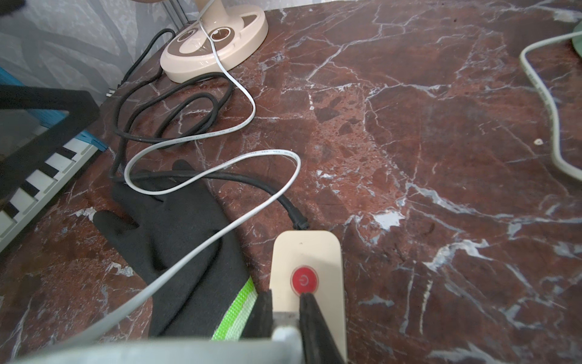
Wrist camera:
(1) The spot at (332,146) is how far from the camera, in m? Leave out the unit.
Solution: 0.210
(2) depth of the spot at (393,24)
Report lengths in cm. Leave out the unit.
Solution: 29.0
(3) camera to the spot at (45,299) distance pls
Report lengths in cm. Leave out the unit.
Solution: 20.9
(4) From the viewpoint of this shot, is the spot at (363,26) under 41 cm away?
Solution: Yep.
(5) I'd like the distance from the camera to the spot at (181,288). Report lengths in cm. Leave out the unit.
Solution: 15.7
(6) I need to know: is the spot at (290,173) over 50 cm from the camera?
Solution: Nope.
